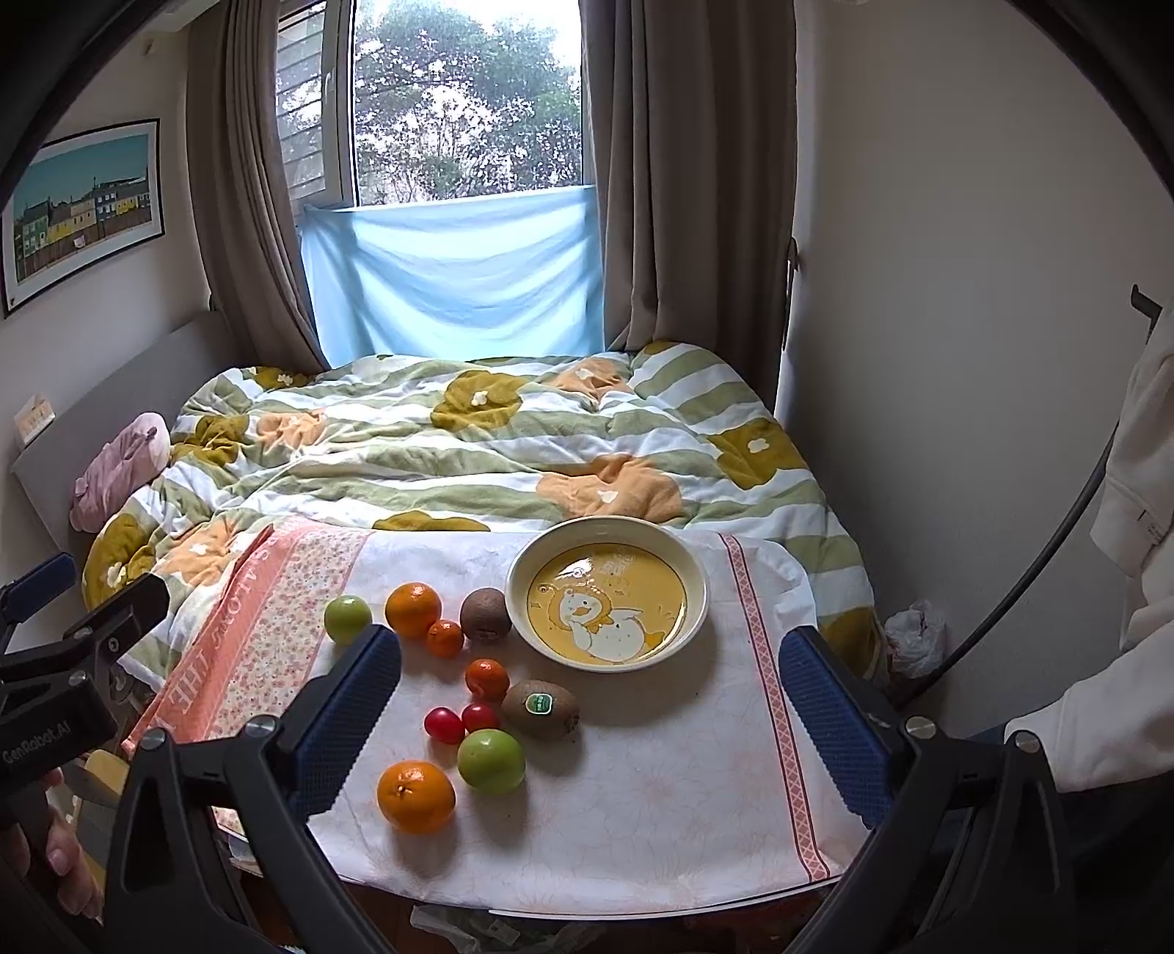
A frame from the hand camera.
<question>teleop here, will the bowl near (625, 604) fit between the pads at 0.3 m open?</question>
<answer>yes</answer>
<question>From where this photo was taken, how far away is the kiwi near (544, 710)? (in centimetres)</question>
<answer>About 33 cm.</answer>
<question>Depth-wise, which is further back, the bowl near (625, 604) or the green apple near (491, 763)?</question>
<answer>The bowl, I'd say.</answer>
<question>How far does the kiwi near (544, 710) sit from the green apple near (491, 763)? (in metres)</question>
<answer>Somewhere around 0.06 m.</answer>
